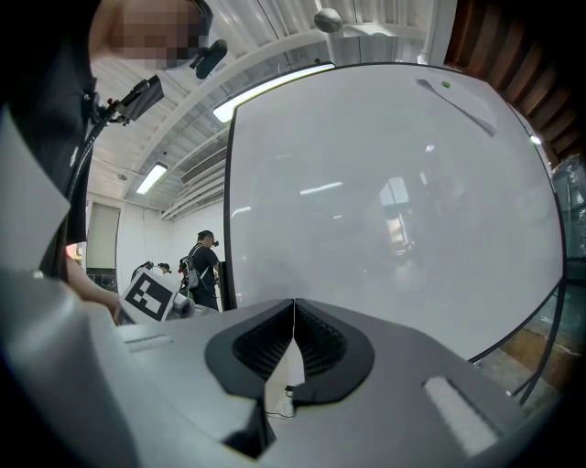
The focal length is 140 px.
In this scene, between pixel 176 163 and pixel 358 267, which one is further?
pixel 176 163

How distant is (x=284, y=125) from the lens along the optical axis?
1.035ft

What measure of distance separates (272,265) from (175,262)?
4682 millimetres

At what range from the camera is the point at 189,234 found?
128.67 inches

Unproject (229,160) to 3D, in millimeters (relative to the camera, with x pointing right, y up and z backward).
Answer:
(-193, 211, -361)

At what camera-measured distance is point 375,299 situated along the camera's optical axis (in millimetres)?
213

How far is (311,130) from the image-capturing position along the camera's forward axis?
0.945 ft

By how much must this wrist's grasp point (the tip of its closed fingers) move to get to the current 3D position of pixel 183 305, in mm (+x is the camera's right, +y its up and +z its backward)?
(-155, -56, -49)

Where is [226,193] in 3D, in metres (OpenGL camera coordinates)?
(-0.182, 0.103, -0.342)

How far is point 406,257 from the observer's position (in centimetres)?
20.4

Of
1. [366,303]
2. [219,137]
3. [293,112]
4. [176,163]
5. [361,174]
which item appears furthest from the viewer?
[176,163]

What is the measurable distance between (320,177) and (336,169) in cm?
3.6

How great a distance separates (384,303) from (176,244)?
15.950 ft

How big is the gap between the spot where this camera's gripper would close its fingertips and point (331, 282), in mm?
160

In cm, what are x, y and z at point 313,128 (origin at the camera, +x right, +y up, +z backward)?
(4.6, 25.0, -28.7)

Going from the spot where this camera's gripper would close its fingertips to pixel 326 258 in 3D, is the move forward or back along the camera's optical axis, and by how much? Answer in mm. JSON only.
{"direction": "forward", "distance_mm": 143}

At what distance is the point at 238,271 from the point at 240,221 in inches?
4.66

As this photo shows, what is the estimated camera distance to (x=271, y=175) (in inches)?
12.02

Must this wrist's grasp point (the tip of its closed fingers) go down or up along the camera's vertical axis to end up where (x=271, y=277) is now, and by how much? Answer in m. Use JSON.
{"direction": "down", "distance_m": 0.042}

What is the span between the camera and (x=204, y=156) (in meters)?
2.031

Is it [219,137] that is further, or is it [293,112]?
[219,137]

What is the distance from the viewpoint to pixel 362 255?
0.230 meters

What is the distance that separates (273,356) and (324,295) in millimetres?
187

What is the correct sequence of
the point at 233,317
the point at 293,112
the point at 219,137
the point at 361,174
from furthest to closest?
the point at 219,137 > the point at 293,112 > the point at 361,174 > the point at 233,317

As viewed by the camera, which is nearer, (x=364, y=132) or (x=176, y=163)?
(x=364, y=132)

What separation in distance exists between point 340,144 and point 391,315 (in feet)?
1.172

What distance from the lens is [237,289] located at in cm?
29.5
